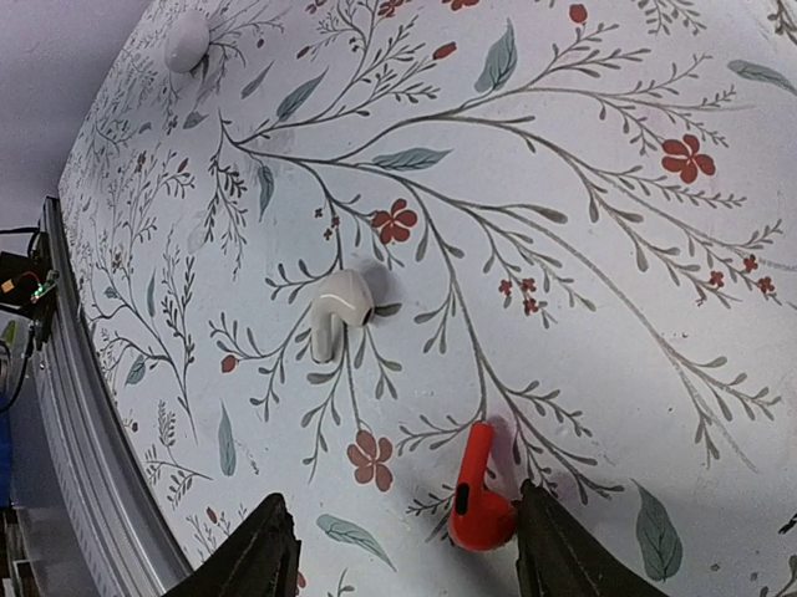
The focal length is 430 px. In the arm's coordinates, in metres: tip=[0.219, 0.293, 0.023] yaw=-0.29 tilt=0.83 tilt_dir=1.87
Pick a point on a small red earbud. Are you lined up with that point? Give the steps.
Small red earbud: pixel (482, 515)
Spot straight below the gripper: (439, 496)
Offset right in the picture ≈ 0.017 m
Offset up in the picture ≈ -0.001 m
Picture right, in the arm's axes = (cos(yaw), sin(yaw)) = (cos(-0.29), sin(-0.29)) = (0.958, -0.286)
Picture up, in the arm's axes = (-sin(yaw), cos(yaw)) = (0.286, 0.958)
Move = offset right × picture right + offset up × picture up = 0.017 × (0.958, -0.286) + (-0.001) × (0.286, 0.958) = (0.016, -0.006) m
New position = tip + move = (0.219, 0.293) + (0.016, -0.006) = (0.235, 0.287) m
Length of the move = √(0.016² + (-0.006)²) = 0.017 m
Lined up (within 0.02 m)? 0.017 < 0.02, so yes
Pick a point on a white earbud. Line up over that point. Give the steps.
White earbud: pixel (344, 297)
Spot straight below the gripper: (439, 496)
Offset right in the picture ≈ -0.022 m
Offset up in the picture ≈ 0.057 m
Picture right, in the arm's axes = (cos(yaw), sin(yaw)) = (cos(-0.29), sin(-0.29)) = (0.958, -0.286)
Picture up, in the arm's axes = (-sin(yaw), cos(yaw)) = (0.286, 0.958)
Move = offset right × picture right + offset up × picture up = -0.022 × (0.958, -0.286) + 0.057 × (0.286, 0.958) = (-0.005, 0.061) m
New position = tip + move = (0.219, 0.293) + (-0.005, 0.061) = (0.214, 0.354) m
Length of the move = √((-0.005)² + 0.061²) = 0.061 m
Already lined up (within 0.02 m)? 0.061 ≥ 0.02, so no
